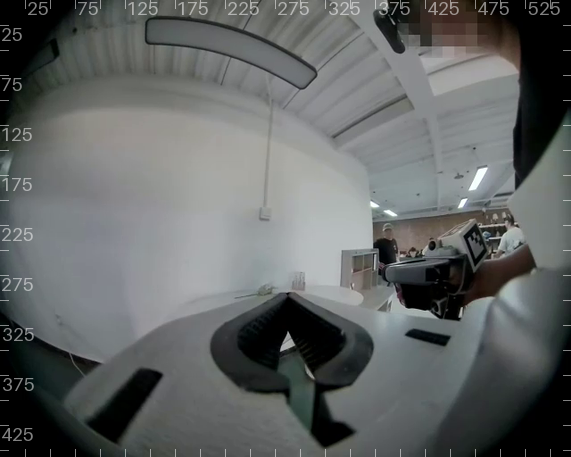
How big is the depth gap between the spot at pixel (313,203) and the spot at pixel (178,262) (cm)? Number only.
65.4
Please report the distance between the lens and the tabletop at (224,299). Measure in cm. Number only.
75.0
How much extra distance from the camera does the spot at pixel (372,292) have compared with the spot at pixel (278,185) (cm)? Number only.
51.0
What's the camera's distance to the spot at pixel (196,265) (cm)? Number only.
75.4
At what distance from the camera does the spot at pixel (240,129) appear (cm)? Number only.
95.8
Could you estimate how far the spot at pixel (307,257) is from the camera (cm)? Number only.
125.5
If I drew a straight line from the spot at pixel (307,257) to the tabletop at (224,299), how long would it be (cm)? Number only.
79.8
